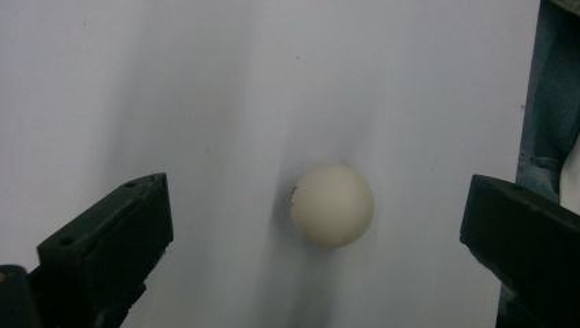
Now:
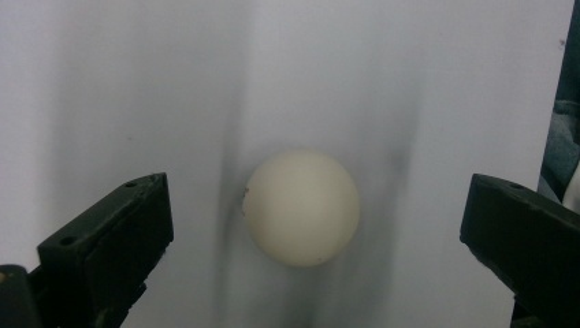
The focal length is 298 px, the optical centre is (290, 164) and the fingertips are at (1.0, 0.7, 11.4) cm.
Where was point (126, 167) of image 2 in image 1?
[201, 176]
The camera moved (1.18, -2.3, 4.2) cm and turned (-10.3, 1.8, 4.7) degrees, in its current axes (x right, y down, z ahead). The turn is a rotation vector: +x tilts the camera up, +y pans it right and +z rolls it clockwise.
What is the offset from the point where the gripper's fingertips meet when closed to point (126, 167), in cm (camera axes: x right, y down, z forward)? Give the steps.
Match in image 1: (201, 176)
Lens distortion: small
Corrected for the turn = (201, 176) rotated by (10.3, -1.8, -4.7) degrees = (189, 130)
Shift in x = 189 − 126 = 63 px
Pixels from centre = 189 − 290 = -101 px
Depth = (focal length × move right − pixels from centre × move ahead) / shift = (298 × 1.18 − (-101) × 4.2) / 63 = (351.64 − (-424.2)) / 63 = 775.84 / 63 = 12.3 cm
Right of the camera = (x − centre x) × depth / focal length = (126 − 290) × 12.3 / 298 = -6.8 cm
Down from the camera = (y − centre y) × depth / focal length = (167 − 164) × 12.3 / 298 = 0.1 cm
From the fingertips = (right, down, depth) − fingertips = (-6.8, 0.1, 12.3) − (1.0, 0.7, 11.4) = (-7.8, -0.6, 0.9) cm
Between the fingers? no
